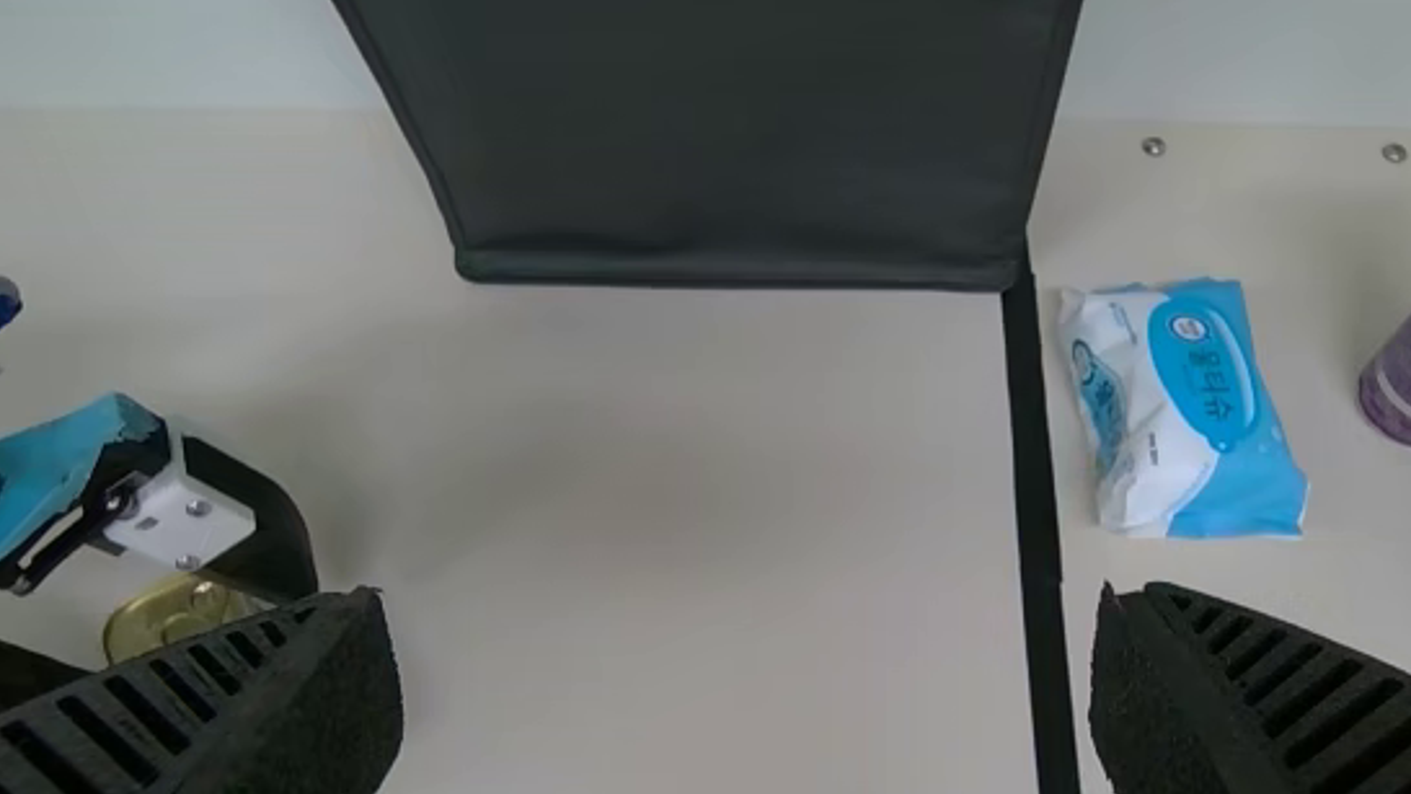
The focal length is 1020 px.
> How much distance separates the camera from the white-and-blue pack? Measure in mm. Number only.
442
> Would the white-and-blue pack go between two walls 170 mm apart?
yes
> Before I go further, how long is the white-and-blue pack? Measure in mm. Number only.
120
